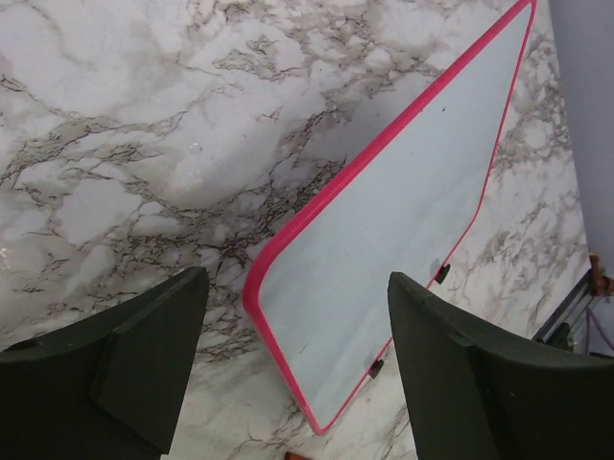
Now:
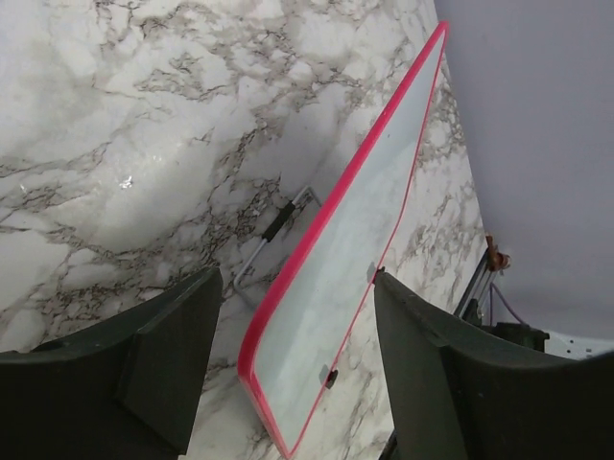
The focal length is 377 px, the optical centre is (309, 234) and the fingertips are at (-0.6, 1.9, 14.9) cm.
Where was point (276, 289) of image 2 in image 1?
[280, 239]
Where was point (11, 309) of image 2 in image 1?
[91, 242]
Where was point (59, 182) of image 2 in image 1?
[140, 142]
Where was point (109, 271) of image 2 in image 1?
[173, 225]
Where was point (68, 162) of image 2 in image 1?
[149, 125]
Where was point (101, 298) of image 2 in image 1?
[163, 247]
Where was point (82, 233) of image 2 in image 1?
[154, 188]
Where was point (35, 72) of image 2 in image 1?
[131, 47]
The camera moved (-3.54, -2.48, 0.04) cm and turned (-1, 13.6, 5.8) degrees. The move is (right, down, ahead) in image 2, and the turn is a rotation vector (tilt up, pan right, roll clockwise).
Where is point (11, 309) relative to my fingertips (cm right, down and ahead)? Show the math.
Match in image 1: (91, 242)
Lens distortion: small
With the camera's turn undone = (91, 242) rotated by (1, -13.6, -5.8) degrees = (-48, 268)
Shift in x = -48 - 11 = -59 px
Pixels from centre = -48 - 309 = -357 px
Depth = (focal length * move right - pixels from centre * move ahead) / shift = (377 * (-3.54) - (-357) * 0.04) / (-59) = (-1334.58 - (-14.28)) / (-59) = -1320.3 / (-59) = 22.4 cm
Right of the camera: about -17.9 cm
Down from the camera: about 4.5 cm
From the fingertips = (right, down, depth) - fingertips = (-17.9, 4.5, 22.4) - (-0.6, 1.9, 14.9) = (-17.3, 2.6, 7.5) cm
Would closing now pinch that exact spot? no
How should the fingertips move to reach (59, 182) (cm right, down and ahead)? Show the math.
Match in image 1: (140, 142)
Lens distortion: small
With the camera's turn undone = (140, 142) rotated by (1, -13.6, -5.8) degrees = (5, 145)
Shift in x = 5 - 59 = -54 px
Pixels from centre = 5 - 309 = -304 px
Depth = (focal length * move right - pixels from centre * move ahead) / shift = (377 * (-3.54) - (-304) * 0.04) / (-54) = (-1334.58 - (-12.16)) / (-54) = -1322.42 / (-54) = 24.5 cm
Right of the camera: about -16.5 cm
Down from the camera: about -3.4 cm
From the fingertips = (right, down, depth) - fingertips = (-16.5, -3.4, 24.5) - (-0.6, 1.9, 14.9) = (-15.9, -5.3, 9.6) cm
Would closing now pinch that exact spot? no
